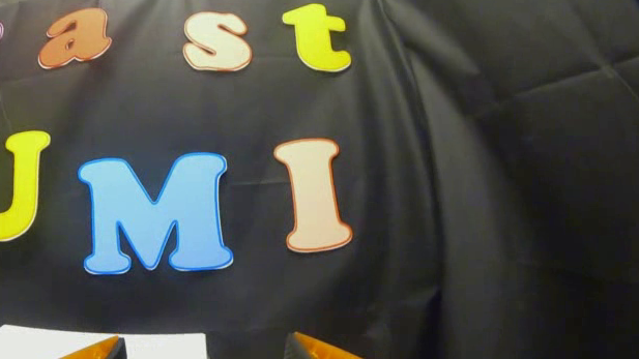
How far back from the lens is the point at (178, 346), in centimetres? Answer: 44.8 cm
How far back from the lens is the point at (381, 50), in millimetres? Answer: 929 mm
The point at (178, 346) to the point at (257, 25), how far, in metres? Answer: 0.914 m
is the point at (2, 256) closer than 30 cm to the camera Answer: no
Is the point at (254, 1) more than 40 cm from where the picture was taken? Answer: yes
